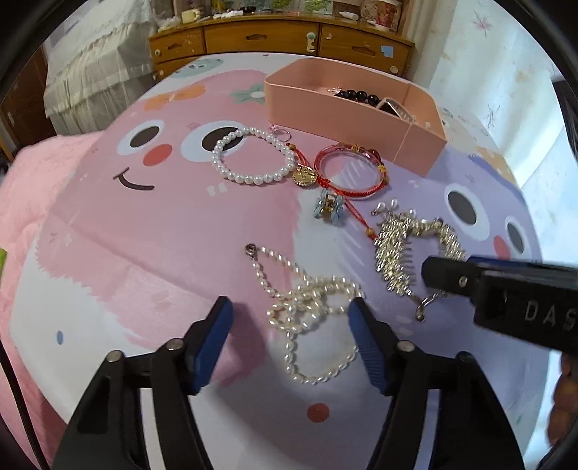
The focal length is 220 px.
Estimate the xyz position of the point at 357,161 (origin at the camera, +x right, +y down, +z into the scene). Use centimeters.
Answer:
(6.3, -7.6, 18.3)

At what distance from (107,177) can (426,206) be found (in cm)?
31.9

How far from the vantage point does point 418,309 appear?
0.408 ft

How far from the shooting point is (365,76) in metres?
0.214

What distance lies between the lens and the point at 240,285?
0.131 m

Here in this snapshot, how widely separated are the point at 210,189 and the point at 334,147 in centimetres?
11.3

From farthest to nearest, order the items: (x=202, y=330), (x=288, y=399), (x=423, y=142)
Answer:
1. (x=423, y=142)
2. (x=288, y=399)
3. (x=202, y=330)

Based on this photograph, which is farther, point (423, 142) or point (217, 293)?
point (423, 142)

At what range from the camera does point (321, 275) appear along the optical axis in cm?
13.6

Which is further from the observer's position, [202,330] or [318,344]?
[318,344]

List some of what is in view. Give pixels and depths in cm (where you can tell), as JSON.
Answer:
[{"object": "red cord bracelet", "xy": [348, 173]}, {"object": "tangled pearl necklace", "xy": [310, 303]}, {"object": "pearl bracelet", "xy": [252, 155]}, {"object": "gold leaf hair comb", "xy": [391, 247], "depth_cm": 13.9}, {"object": "pink box", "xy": [346, 119], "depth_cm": 17.0}, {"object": "wooden drawer chest", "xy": [282, 36]}]

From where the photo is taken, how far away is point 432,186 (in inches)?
6.95

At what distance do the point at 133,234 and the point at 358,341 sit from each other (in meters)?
0.172

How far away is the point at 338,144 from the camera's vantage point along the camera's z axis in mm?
183

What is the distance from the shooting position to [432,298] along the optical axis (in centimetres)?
12.7

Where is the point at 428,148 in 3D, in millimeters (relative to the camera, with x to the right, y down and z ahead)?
(123, -85, 152)

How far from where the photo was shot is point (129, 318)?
117mm

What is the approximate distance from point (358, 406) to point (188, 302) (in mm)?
121
